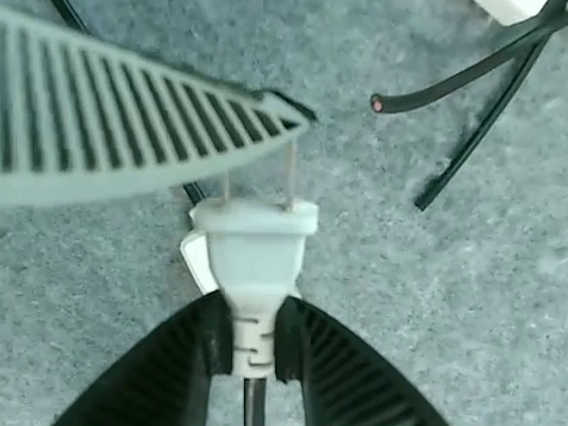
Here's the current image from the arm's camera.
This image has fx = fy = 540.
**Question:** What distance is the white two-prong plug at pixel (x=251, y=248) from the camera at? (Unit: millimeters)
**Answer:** That's 119 millimeters.

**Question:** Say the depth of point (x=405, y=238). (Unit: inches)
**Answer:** Somewhere near 8.9 inches.

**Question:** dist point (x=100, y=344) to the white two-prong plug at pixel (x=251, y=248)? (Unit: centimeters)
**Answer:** 12.9 centimeters

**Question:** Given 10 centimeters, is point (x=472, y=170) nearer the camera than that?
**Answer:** nope

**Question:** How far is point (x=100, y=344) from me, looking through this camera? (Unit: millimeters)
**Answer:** I'd say 220 millimeters.

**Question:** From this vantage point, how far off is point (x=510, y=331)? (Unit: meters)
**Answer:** Depth: 0.236 meters.

